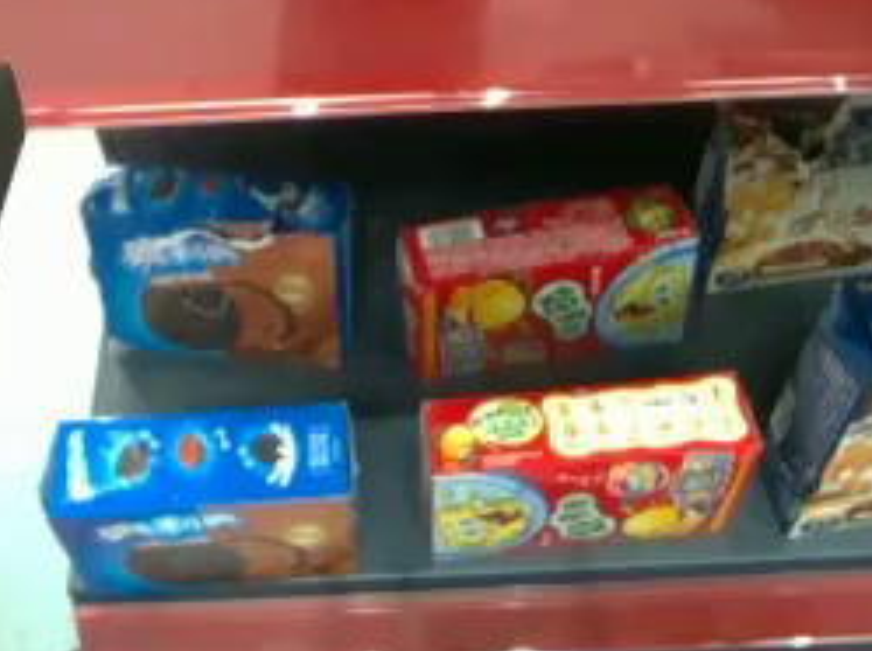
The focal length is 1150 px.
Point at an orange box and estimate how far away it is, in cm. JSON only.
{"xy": [590, 463], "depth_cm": 49.8}
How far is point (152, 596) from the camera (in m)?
0.547
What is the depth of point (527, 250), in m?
0.578
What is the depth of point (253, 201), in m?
0.596
